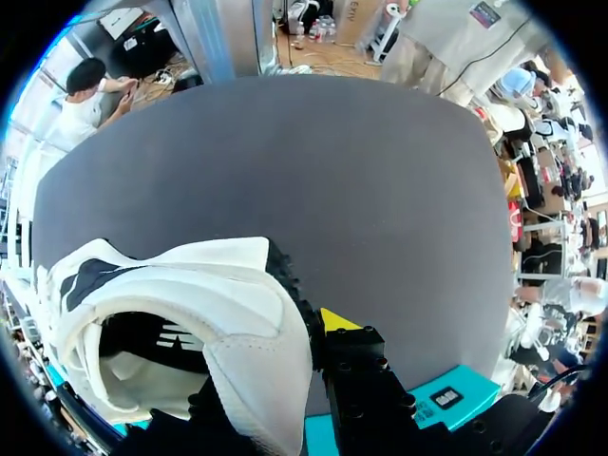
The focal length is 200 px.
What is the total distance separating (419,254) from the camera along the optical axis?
28.6 cm

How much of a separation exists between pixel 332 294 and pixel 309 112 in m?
0.289

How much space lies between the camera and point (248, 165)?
27.7 cm

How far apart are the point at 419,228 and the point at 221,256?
30.2 centimetres

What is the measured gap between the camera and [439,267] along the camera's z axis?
28.8 cm

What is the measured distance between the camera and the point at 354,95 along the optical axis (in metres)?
0.306

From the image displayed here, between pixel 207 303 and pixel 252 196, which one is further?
pixel 252 196

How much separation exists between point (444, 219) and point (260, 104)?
382 mm

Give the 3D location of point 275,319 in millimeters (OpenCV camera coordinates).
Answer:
(-10, 33, 70)

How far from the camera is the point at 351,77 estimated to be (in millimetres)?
312

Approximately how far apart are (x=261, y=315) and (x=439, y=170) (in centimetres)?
39.4

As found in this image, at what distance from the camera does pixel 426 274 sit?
284 millimetres

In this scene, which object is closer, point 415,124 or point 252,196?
point 252,196

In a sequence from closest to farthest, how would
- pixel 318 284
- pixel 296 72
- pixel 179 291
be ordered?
pixel 179 291 < pixel 318 284 < pixel 296 72

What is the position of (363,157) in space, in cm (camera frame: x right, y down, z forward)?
(9.7, -11.9, 29.3)

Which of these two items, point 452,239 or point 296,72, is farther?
point 296,72

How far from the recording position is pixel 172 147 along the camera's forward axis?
10.62 inches

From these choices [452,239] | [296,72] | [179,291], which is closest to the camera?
[179,291]

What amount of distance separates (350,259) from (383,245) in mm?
57

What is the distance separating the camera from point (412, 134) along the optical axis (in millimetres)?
308

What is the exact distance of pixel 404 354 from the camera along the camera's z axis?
0.269 meters

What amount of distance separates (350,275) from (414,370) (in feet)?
0.812

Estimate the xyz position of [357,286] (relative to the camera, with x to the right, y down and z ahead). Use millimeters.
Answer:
(79, 77, 273)
